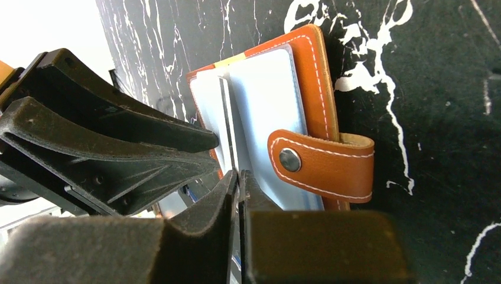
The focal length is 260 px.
The answer for where the card holder at 334,174 is vertically in the image relative to the wallet at 272,81 is down.
Direction to move the gripper sideways, away from the card holder at 334,174: left.
